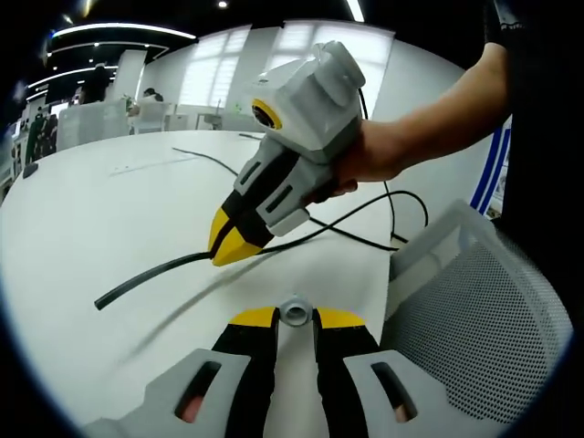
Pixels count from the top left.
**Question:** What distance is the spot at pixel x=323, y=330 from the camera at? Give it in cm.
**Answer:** Somewhere near 8.1 cm.

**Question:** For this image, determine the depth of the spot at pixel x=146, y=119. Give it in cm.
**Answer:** I'd estimate 180.4 cm.

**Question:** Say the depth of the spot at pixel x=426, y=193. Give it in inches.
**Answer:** Somewhere near 76.8 in.

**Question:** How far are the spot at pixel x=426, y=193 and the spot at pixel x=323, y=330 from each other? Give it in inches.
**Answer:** It comes to 97.9 in.

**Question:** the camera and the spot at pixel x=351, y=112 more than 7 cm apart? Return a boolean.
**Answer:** true

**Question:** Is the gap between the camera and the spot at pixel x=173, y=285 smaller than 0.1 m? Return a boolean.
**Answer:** false

